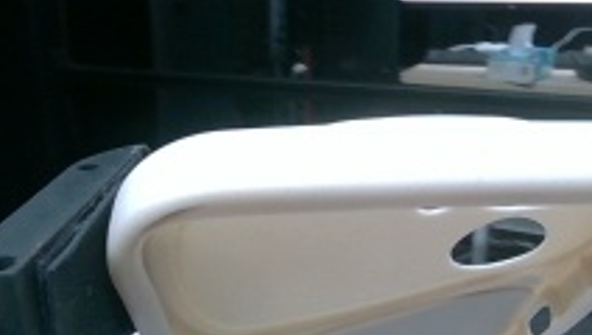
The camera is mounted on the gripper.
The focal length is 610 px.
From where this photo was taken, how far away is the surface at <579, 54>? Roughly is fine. about 5 feet
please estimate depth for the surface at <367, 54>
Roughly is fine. about 6 feet
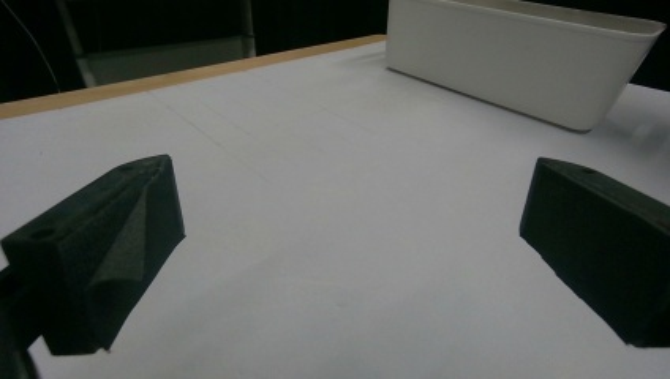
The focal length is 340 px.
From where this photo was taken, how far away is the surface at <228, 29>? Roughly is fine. about 6 feet
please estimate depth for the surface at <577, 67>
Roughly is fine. about 1 foot
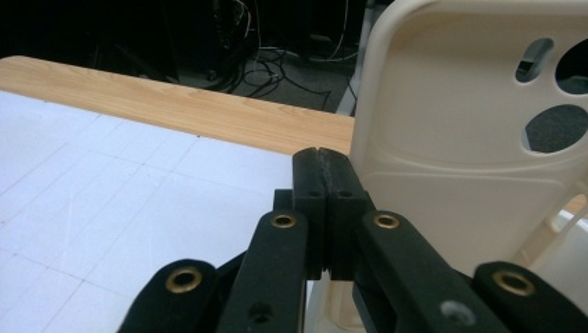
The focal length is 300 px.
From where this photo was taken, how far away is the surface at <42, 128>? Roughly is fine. about 1 foot
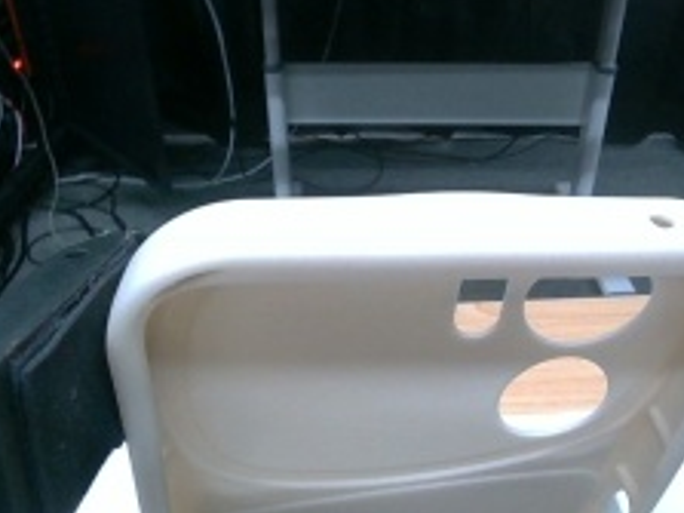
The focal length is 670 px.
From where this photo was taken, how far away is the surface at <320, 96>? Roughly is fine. about 5 feet
